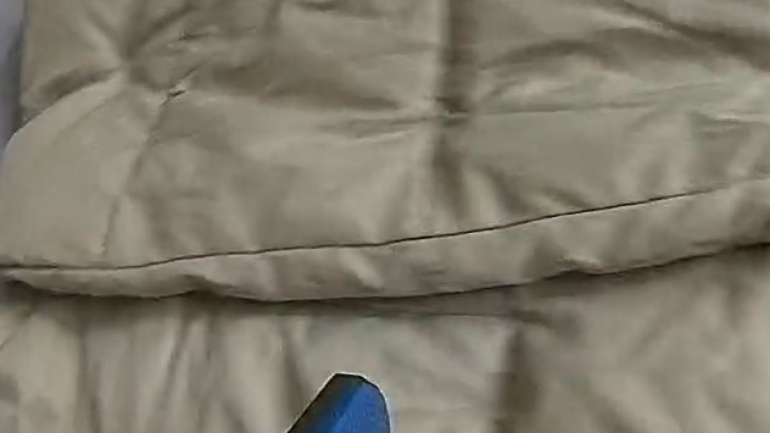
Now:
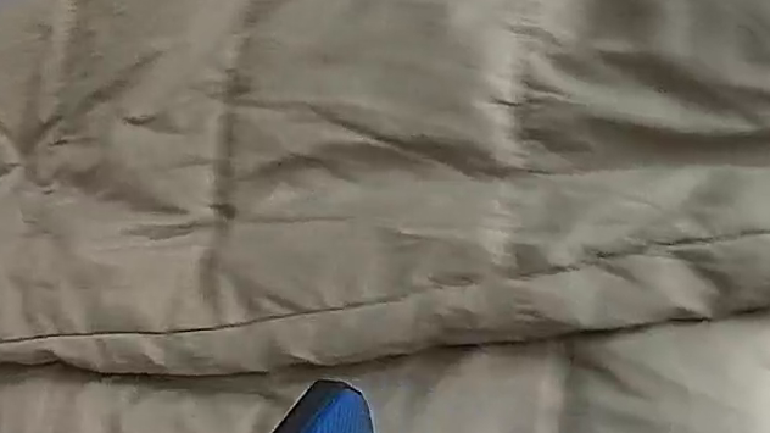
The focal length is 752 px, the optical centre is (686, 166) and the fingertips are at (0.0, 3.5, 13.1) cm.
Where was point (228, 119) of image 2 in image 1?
[457, 1]
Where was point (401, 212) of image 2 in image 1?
[706, 100]
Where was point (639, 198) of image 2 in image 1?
out of view
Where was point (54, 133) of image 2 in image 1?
[178, 29]
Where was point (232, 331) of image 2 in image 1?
[485, 235]
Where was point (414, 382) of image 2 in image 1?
[725, 283]
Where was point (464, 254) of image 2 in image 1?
out of view
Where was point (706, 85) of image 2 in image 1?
out of view
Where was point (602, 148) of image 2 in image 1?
out of view
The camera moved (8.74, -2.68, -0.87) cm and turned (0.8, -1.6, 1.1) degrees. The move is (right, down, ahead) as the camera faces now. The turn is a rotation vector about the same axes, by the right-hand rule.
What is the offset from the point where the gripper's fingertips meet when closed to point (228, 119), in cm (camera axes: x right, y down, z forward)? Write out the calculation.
In image 1: (457, 1)
Lens distortion: too large to triangulate
Depth ≈ 20.3 cm
Right of the camera ≈ -14.3 cm
Down from the camera ≈ -1.5 cm
From the fingertips = (right, down, depth) - fingertips = (-14.3, -1.5, 20.3) - (0.0, 3.5, 13.1) = (-14.3, -5.0, 7.2) cm
Between the fingers? no
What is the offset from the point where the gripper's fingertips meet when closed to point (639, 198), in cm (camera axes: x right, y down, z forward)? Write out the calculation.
In image 1: out of view, so can't triangulate
Depth ≈ 18.6 cm
Right of the camera = (x - centre x) · depth / focal length = (639 - 686) · 18.6 / 752 = -1.2 cm
Down from the camera = (y - centre y) · depth / focal length = (198 - 166) · 18.6 / 752 = 0.8 cm
From the fingertips = (right, down, depth) - fingertips = (-1.2, 0.8, 18.6) - (0.0, 3.5, 13.1) = (-1.2, -2.7, 5.5) cm
Between the fingers? no
